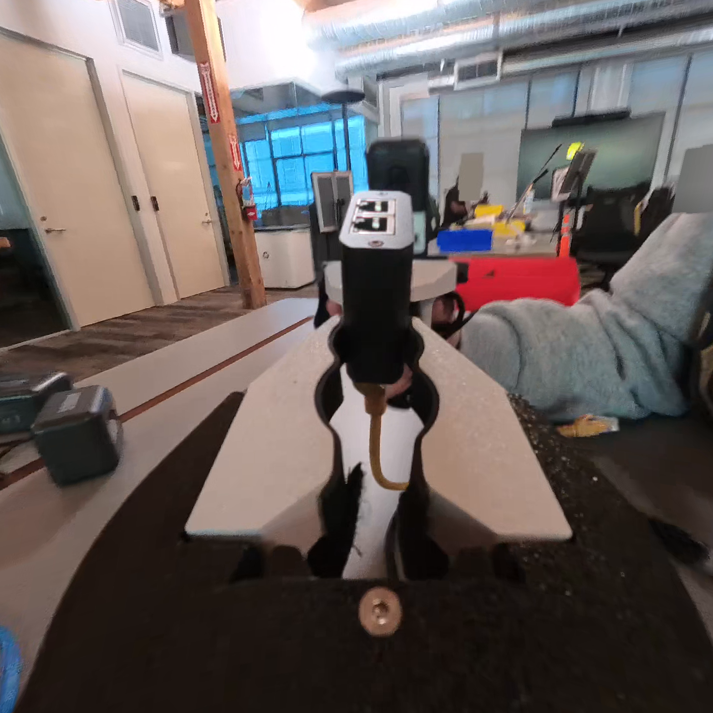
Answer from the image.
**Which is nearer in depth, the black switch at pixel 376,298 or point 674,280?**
The black switch at pixel 376,298

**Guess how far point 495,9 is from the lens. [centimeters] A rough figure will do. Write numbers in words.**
Three hundred eighty-four centimetres

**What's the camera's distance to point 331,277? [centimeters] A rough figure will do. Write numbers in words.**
Eighteen centimetres

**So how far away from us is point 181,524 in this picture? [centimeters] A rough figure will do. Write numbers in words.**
Seven centimetres

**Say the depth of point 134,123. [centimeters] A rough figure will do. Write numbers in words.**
Four hundred six centimetres

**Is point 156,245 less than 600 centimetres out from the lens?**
Yes

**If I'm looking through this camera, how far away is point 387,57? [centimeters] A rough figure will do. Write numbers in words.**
Four hundred seventy-four centimetres

